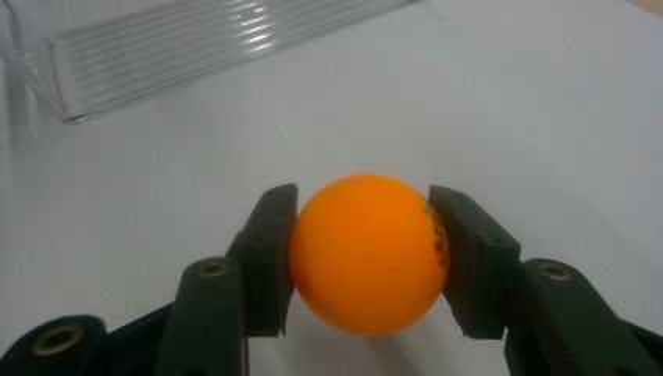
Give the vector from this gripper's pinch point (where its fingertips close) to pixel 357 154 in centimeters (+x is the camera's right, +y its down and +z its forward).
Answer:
(0.4, -2.3, 5.8)

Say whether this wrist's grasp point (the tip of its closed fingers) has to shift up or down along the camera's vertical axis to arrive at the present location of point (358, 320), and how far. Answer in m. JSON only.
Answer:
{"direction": "down", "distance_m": 0.020}

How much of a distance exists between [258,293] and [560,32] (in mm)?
258

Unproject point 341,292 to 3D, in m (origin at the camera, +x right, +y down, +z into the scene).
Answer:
(0.002, 0.020, 0.066)

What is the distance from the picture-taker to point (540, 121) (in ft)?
0.593

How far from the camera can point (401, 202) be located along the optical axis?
0.068m

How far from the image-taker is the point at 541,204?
153mm

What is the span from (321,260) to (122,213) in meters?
0.127

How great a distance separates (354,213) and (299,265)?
0.056 ft

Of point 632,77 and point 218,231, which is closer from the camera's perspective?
point 218,231

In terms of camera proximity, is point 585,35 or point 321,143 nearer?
point 321,143

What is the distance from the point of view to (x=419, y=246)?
6.6 centimetres

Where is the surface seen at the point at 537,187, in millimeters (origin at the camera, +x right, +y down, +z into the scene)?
(97, 0, 158)

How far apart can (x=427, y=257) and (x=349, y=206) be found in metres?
0.018

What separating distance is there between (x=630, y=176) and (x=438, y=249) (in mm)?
153

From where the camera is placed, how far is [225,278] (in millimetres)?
63

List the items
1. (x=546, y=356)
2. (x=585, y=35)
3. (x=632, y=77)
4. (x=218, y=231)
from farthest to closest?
(x=585, y=35) → (x=632, y=77) → (x=218, y=231) → (x=546, y=356)

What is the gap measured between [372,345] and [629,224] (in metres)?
0.125

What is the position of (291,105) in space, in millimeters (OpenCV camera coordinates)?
(-22, -46, 189)

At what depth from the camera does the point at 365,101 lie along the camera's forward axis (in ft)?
0.624

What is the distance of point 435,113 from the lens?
18.5 centimetres

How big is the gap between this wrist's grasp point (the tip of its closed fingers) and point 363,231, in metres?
0.048

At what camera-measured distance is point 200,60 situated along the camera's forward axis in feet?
0.692

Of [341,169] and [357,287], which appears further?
[341,169]

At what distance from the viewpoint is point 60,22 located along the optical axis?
22.6 cm

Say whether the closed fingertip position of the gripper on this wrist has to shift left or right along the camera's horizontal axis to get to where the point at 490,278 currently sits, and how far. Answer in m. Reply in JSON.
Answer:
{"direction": "right", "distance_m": 0.022}

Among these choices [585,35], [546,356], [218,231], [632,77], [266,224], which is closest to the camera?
[546,356]
